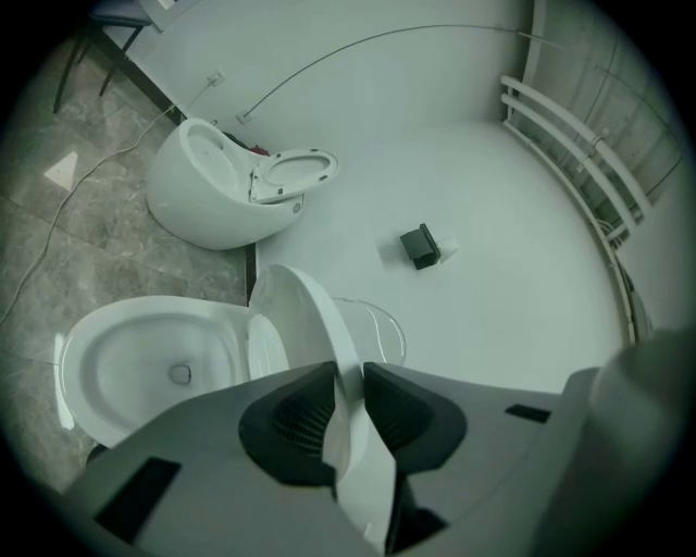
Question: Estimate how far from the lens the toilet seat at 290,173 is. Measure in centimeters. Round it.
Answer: 69 centimeters

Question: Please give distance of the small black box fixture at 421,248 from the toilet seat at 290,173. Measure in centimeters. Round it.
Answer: 71 centimeters

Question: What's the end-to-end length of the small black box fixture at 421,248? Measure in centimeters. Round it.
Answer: 19 centimeters

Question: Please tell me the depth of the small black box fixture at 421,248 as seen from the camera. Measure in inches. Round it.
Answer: 27 inches

